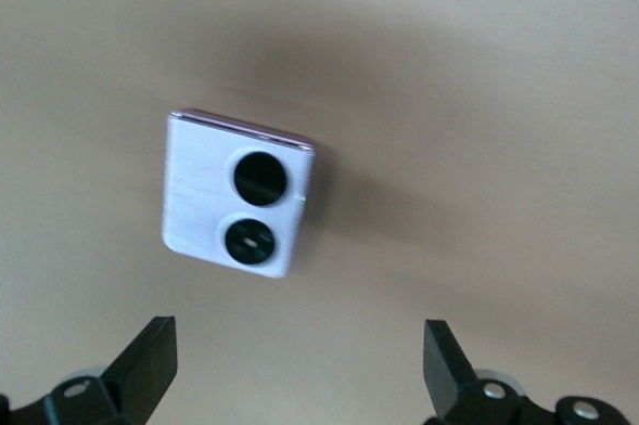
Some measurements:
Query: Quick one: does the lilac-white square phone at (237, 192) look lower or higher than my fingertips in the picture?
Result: higher
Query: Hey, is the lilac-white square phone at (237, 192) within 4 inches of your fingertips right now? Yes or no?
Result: yes
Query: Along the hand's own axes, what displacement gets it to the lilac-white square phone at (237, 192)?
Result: left by 1.5 inches, up by 1.8 inches, forward by 2.4 inches
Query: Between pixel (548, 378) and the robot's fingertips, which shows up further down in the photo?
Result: pixel (548, 378)
